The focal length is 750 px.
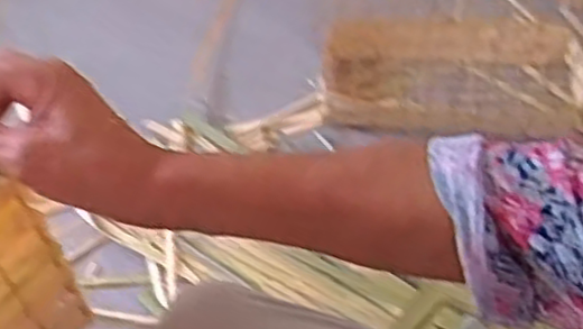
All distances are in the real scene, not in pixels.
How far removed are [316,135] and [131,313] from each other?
16.29 inches

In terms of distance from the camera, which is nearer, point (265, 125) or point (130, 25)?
point (265, 125)

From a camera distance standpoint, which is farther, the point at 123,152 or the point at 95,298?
the point at 95,298

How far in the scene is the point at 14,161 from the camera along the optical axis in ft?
1.27

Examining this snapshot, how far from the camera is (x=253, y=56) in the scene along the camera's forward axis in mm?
1405

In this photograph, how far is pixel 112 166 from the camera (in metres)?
0.39

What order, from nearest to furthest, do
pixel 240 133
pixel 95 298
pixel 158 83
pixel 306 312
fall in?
pixel 306 312 < pixel 95 298 < pixel 240 133 < pixel 158 83

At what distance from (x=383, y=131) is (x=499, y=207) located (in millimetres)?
898

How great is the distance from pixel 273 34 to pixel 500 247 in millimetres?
1129

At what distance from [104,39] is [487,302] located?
117.2 centimetres

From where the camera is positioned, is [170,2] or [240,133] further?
[170,2]

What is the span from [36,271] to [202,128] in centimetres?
69.0

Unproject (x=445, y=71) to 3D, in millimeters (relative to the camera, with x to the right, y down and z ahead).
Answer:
(269, -162, 1315)

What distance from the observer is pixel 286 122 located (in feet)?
4.05

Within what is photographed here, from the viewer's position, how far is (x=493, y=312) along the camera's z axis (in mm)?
394

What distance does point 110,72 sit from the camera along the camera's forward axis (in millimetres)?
1404

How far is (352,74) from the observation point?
1293 mm

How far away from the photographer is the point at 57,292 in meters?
0.56

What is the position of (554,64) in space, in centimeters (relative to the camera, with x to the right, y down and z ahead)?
(45.5, -17.3, 130.4)

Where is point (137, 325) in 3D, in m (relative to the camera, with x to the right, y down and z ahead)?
(-0.211, 0.220, 1.035)

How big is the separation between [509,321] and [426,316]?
5.53 inches

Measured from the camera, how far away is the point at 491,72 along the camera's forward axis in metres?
1.31

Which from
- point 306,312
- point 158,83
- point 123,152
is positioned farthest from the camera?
point 158,83
